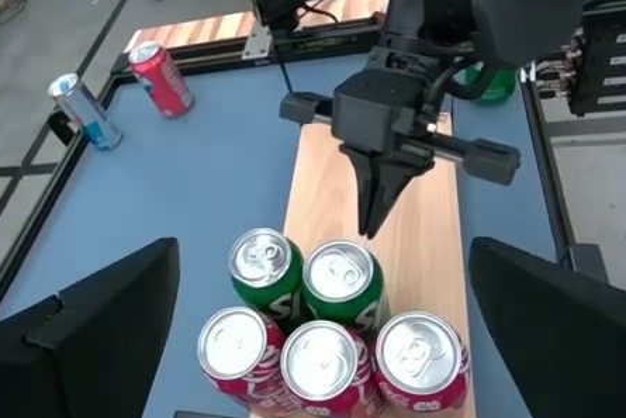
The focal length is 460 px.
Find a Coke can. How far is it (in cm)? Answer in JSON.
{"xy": [242, 338], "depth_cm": 33.5}
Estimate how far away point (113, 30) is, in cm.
308.5
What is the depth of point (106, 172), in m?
0.77
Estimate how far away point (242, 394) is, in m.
0.33
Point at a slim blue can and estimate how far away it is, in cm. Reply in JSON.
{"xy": [71, 95], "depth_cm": 71.7}
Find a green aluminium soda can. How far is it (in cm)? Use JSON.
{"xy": [265, 256], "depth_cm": 36.7}
